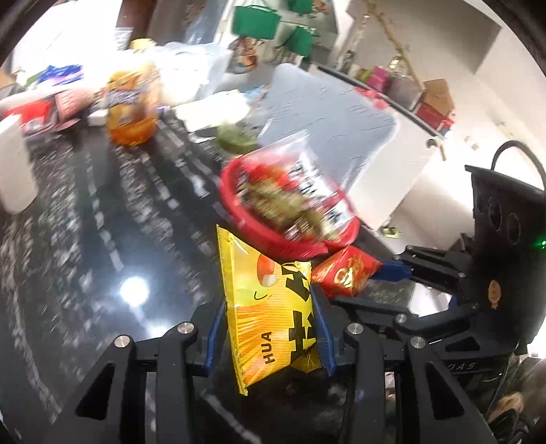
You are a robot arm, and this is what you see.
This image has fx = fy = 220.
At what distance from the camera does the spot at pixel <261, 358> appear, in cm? Close to 7.9 centimetres.
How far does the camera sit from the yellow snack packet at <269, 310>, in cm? About 8.9 centimetres from the camera.
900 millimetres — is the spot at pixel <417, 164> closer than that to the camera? no
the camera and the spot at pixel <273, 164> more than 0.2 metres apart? yes
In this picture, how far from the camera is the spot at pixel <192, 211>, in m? Looks like 0.264 metres.
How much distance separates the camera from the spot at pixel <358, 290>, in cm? The camera is 12.9 centimetres from the spot at pixel <358, 290>.
